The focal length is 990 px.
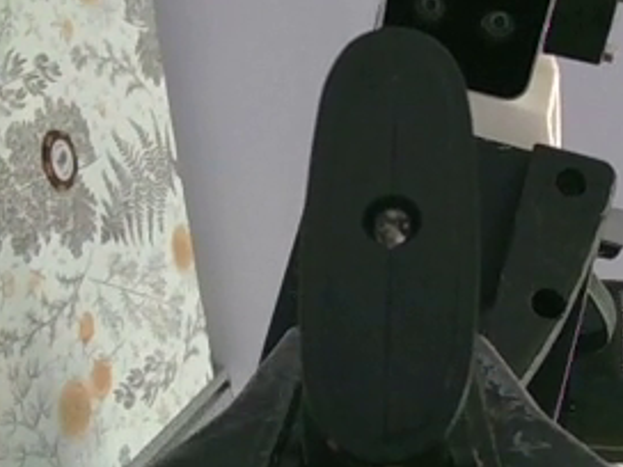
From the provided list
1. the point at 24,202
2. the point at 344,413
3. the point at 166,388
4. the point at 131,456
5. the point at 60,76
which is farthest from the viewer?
the point at 166,388

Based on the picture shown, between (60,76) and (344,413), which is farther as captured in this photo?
(60,76)

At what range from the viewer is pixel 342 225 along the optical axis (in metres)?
0.09

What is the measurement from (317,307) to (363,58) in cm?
2.3

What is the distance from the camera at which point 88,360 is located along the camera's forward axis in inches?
26.86

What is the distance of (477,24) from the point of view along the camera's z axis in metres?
0.25

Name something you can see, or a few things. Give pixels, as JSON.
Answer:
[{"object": "ring", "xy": [58, 154]}]

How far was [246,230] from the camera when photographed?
34.75 inches

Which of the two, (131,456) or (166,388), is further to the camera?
(166,388)

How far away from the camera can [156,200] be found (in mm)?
809

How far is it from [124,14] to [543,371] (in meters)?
0.62

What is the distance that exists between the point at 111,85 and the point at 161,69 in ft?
0.33

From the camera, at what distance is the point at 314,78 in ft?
2.76

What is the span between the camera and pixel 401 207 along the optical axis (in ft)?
0.28

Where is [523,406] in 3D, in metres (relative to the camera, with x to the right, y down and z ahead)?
(0.023, 0.019, 0.104)

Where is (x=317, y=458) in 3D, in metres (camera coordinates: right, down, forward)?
(0.001, 0.021, 0.092)

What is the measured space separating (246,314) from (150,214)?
0.15 meters

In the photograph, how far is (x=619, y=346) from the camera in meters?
0.30
